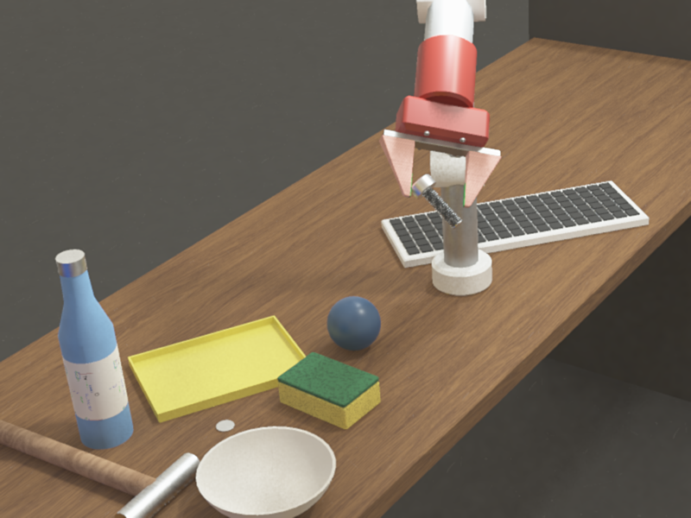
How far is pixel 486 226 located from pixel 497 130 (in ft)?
1.27

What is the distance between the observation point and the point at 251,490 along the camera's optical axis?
4.280 ft

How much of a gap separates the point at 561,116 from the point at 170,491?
43.96 inches

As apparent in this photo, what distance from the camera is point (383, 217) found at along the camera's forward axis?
1850 mm

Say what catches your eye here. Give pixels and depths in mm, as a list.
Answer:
- bowl [266,473]: 1327 mm
- tray [215,368]: 1519 mm

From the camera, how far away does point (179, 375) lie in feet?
4.95

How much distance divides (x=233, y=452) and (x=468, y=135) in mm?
439

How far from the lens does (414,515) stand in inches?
94.69

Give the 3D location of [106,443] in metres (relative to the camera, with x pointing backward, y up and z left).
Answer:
(-1.393, -0.207, 0.268)

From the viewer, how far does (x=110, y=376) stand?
4.465 feet

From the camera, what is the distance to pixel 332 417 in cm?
139.5

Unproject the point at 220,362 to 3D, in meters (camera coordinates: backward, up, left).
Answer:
(-1.530, -0.127, 0.154)

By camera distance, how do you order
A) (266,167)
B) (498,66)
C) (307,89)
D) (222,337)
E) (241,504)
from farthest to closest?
(307,89) > (266,167) > (498,66) > (222,337) > (241,504)

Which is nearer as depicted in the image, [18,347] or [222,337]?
[222,337]

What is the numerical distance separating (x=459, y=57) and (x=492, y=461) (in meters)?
1.51

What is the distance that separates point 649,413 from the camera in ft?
8.63

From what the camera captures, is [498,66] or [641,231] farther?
[498,66]

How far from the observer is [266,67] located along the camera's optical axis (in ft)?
15.53
